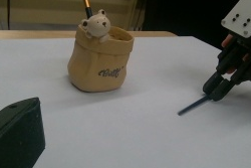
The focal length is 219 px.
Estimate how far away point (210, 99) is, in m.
0.38
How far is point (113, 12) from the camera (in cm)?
185.0
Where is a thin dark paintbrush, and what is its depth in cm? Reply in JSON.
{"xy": [193, 105], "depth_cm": 34.2}
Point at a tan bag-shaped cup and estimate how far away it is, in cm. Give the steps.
Location: (100, 57)
Opposite edges: (91, 92), (110, 20)
Apparent span = sqrt((110 - 91)^2 + (92 - 20)^2) = 74 px
Real span ≈ 9.6 cm
Distance from the camera = focal length * real span / apparent span = 219 * 9.6 / 74 = 28.4 cm
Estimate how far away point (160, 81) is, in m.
0.39
